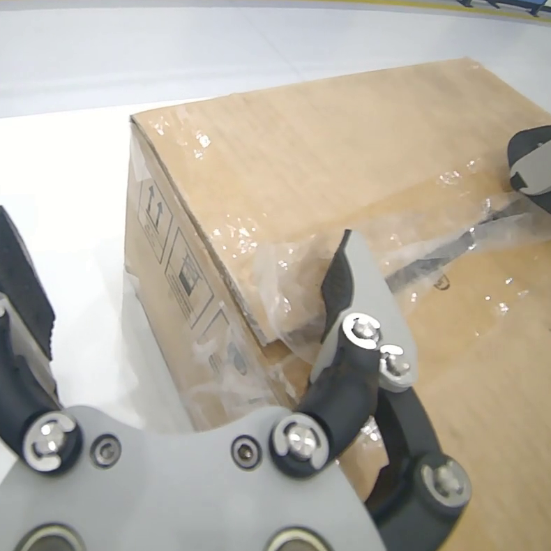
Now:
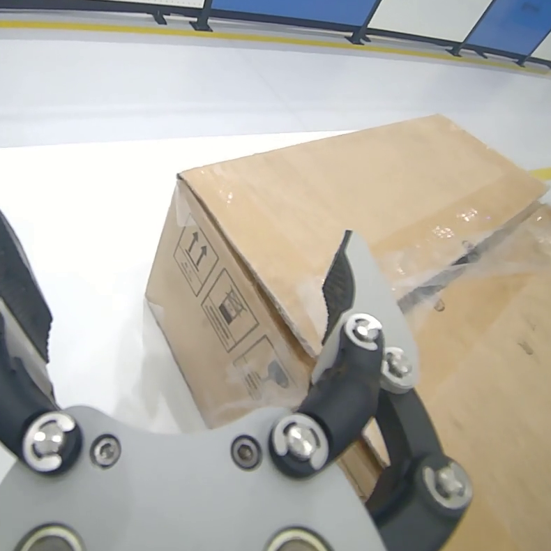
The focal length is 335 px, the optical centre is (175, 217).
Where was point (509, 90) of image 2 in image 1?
[522, 41]
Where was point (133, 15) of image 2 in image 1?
out of view
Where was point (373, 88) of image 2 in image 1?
[381, 43]
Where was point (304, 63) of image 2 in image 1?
[308, 20]
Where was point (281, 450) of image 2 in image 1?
on the gripper
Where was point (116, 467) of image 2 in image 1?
on the gripper
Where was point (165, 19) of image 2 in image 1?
out of view
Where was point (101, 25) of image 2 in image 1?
out of view
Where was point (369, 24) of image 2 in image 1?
out of view
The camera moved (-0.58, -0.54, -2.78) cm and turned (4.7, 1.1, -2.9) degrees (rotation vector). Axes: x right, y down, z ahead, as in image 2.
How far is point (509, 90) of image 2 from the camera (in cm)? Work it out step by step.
In image 1: (522, 41)
Lens distortion: too large to triangulate
Depth ≈ 301.2 cm
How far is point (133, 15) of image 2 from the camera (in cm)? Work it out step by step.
In image 1: out of view, so can't triangulate
Depth ≈ 220.7 cm
